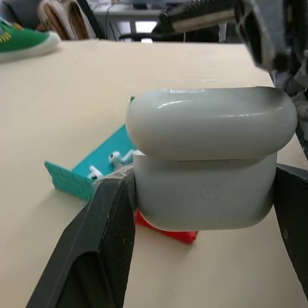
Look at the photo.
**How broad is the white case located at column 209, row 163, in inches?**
2 inches.

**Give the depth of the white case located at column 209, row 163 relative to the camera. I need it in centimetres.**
8 centimetres.

